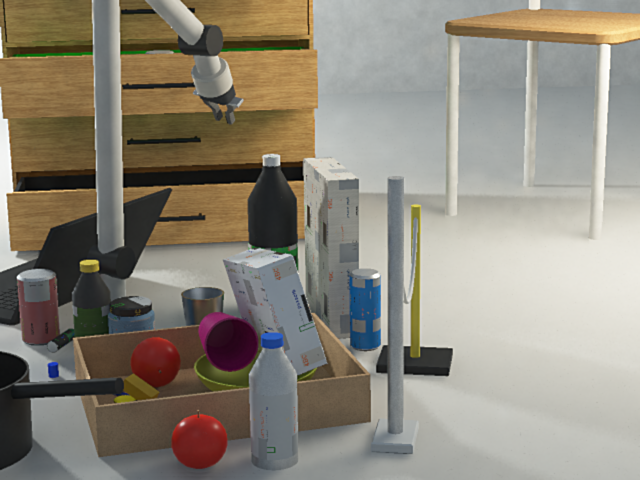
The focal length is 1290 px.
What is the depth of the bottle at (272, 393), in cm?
177.0
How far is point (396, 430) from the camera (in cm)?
182.6
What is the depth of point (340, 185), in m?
2.190
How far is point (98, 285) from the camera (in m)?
2.120
